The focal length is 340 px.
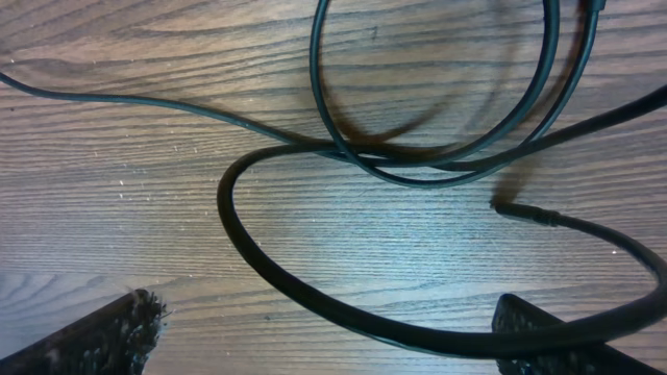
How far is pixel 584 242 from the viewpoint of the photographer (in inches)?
6.79

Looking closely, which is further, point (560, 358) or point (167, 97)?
point (167, 97)

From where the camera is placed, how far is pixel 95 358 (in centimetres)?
7.2

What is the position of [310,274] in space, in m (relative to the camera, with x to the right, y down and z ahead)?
(-0.013, 0.058, 0.221)

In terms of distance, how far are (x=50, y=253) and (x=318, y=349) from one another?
22.6cm

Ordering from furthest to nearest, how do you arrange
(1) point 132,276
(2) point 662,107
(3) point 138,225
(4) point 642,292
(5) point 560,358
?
(1) point 132,276, (3) point 138,225, (4) point 642,292, (2) point 662,107, (5) point 560,358

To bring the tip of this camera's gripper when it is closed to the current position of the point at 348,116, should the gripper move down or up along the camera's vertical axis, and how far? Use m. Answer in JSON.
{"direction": "up", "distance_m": 0.069}

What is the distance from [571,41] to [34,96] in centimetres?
28.3

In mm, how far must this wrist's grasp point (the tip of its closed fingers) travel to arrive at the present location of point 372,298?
133

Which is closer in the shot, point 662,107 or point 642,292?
point 662,107

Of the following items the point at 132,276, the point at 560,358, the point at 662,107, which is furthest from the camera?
the point at 132,276

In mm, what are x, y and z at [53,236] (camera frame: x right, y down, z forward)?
(-213, 39, 257)

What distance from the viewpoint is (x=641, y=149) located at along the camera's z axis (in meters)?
0.148

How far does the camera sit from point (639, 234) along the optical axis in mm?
165

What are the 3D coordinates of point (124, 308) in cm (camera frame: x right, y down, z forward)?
(-5.0, 3.0, 8.1)

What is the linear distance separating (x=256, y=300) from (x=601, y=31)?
0.241m

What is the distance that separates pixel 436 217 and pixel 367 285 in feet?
0.216

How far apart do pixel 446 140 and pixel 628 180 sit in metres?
0.084

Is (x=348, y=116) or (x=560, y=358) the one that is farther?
(x=348, y=116)

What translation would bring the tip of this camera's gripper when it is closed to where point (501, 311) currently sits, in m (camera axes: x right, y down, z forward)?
(0.047, 0.000, -0.003)

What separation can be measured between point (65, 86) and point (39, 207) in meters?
0.108

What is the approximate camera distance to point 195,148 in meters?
0.195

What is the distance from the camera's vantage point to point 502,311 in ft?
0.298

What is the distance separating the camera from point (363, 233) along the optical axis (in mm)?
198

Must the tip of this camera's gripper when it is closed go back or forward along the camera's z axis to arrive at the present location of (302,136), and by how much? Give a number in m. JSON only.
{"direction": "forward", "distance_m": 0.083}

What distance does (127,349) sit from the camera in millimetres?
82

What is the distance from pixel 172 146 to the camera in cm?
19.7
